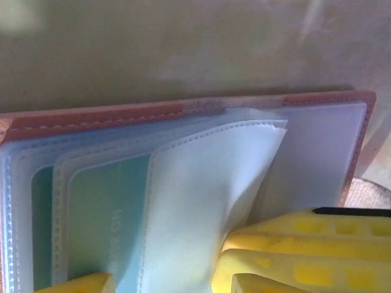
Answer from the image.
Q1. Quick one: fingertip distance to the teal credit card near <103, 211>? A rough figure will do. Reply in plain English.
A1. The teal credit card near <103, 211> lies roughly 1 inch from the fingertips.

